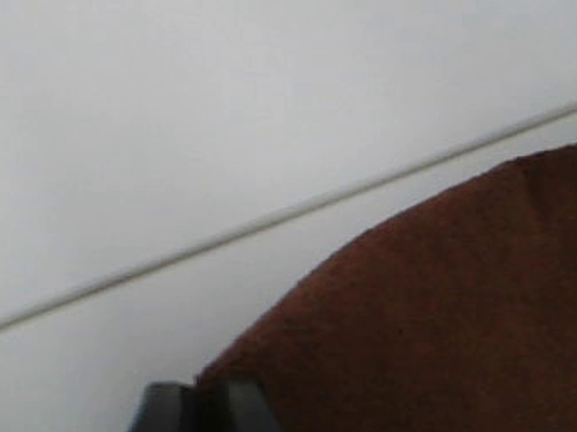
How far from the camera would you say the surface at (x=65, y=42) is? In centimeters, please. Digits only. 32.0
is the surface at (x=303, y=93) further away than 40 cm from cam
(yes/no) No.
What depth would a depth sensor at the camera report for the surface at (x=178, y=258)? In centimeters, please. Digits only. 27.5
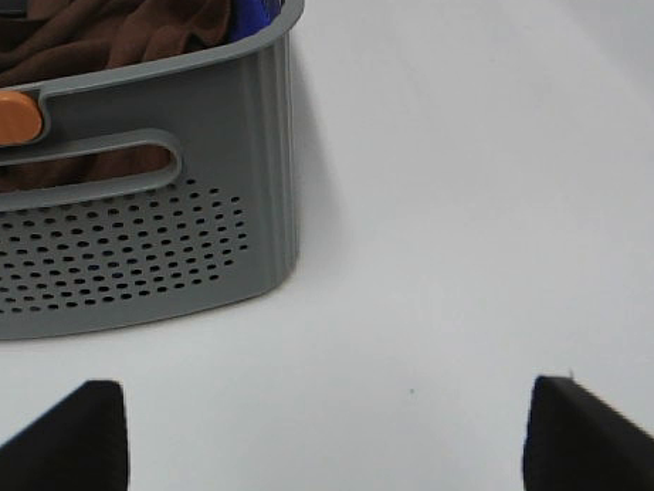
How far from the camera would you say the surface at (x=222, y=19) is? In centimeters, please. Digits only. 52.0
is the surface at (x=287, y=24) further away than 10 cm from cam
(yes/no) Yes.
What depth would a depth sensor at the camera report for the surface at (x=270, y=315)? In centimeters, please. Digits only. 44.4
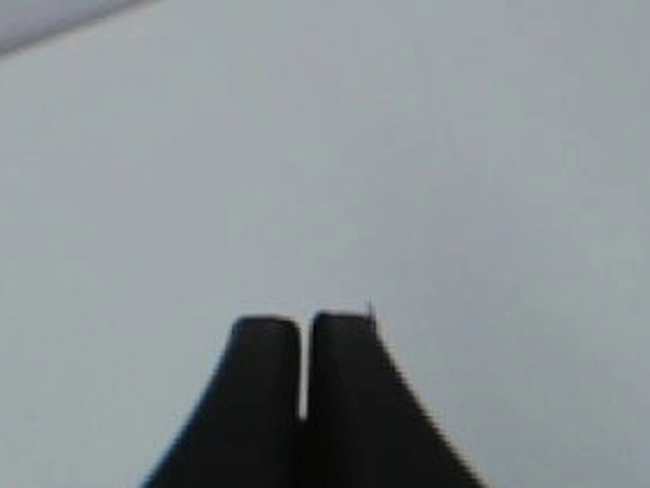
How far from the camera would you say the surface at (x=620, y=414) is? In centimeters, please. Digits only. 64.0
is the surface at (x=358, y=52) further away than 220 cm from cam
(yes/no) No.
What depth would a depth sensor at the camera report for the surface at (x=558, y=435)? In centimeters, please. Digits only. 64.1
